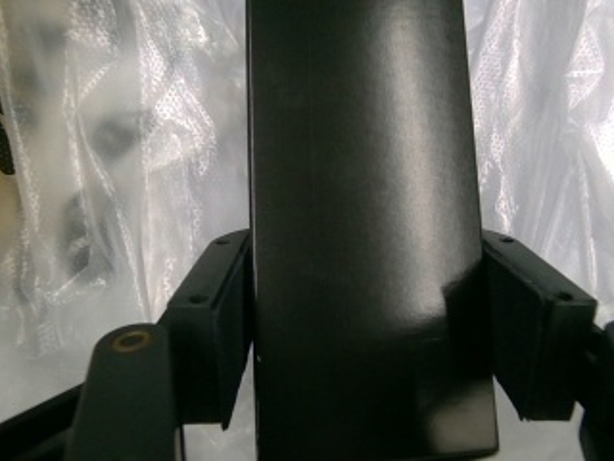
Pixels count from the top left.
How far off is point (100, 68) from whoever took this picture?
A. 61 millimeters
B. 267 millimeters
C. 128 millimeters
C

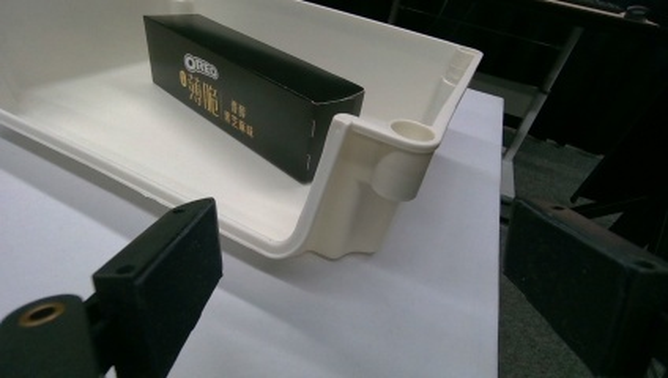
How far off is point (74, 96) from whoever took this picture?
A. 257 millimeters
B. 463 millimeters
A

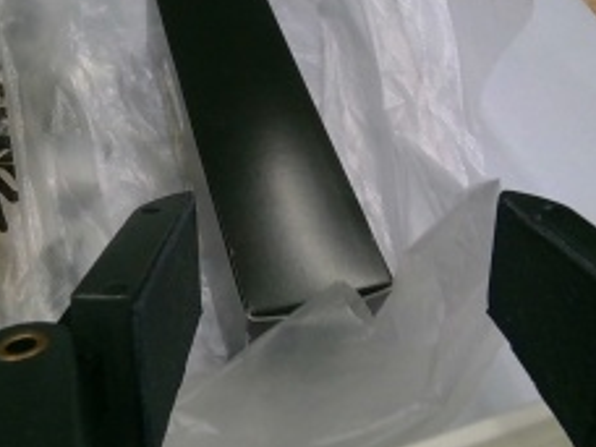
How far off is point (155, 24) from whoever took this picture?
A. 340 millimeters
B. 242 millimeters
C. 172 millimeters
B

